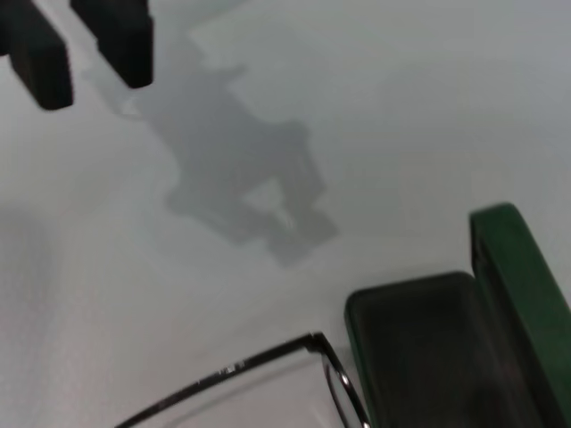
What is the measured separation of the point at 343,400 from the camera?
24.4 cm

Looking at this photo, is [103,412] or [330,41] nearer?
[103,412]

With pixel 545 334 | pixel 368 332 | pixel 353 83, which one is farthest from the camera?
pixel 353 83

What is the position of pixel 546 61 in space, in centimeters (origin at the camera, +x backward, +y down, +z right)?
(-34.7, -9.8, 16.2)

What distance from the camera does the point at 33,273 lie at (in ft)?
0.899

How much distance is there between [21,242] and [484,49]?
0.300 metres

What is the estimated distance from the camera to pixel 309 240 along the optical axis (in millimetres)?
284

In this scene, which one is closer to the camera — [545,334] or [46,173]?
[545,334]

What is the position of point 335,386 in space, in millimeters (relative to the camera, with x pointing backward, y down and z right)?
(-248, 78, 20)

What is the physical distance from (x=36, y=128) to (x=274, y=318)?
0.183 meters

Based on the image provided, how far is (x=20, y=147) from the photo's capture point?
0.313m

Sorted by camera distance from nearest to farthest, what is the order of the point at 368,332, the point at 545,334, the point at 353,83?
the point at 545,334 < the point at 368,332 < the point at 353,83

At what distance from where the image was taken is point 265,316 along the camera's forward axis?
26.4 cm

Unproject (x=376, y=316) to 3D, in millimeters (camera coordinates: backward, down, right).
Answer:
(-248, 47, 39)

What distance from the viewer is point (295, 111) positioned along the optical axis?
0.328 m

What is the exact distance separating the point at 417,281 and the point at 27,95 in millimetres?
255

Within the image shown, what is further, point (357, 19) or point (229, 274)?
point (357, 19)

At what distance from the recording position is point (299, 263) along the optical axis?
0.278m

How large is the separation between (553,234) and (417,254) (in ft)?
0.240

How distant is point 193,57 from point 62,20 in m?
0.096

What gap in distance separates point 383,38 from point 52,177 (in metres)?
0.223

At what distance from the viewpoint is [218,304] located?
26.6cm

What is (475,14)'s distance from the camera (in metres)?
0.369
